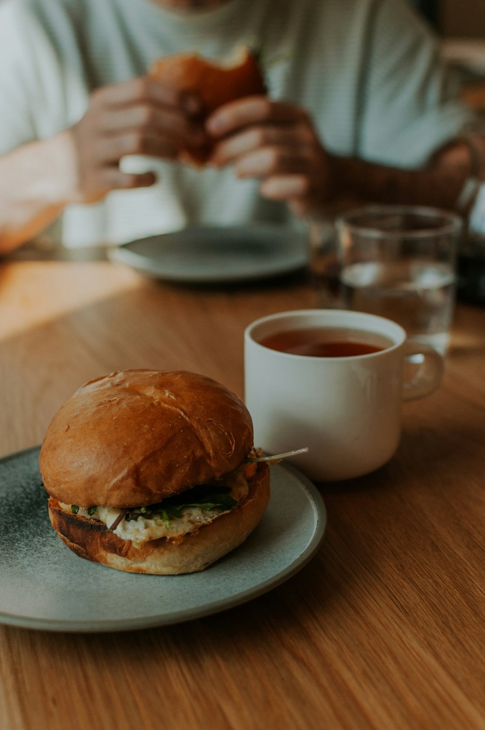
To grasp the white mug near (x=334, y=394), the gripper must open about 3.8 inches.
To grasp the bitten sandwich near (x=211, y=83), the gripper must open about 4.2 inches.
To grasp the sandwich near (x=153, y=471), the gripper must open about 4.5 inches.
The length of the gray ceramic plate near (x=216, y=254) is about 7.5 inches.
Given the sandwich near (x=153, y=471) and the gray ceramic plate near (x=216, y=254), the farther one from the lens is the gray ceramic plate.
